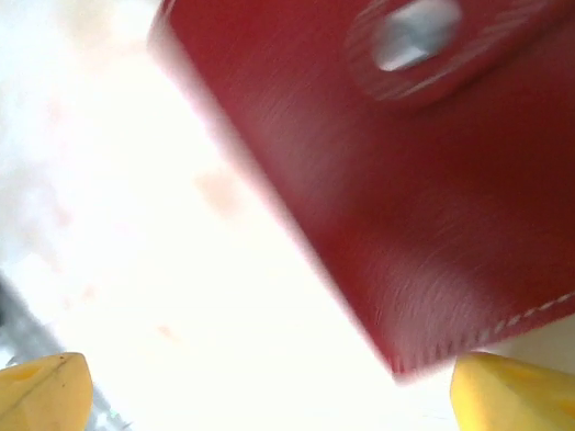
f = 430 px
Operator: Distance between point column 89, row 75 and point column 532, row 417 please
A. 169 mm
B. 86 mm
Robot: A
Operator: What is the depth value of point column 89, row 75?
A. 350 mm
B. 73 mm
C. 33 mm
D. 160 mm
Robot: D
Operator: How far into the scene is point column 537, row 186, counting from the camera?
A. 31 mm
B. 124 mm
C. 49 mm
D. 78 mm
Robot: D
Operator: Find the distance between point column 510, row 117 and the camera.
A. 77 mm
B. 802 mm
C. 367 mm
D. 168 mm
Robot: A
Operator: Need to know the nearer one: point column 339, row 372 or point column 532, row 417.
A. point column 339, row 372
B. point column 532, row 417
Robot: B
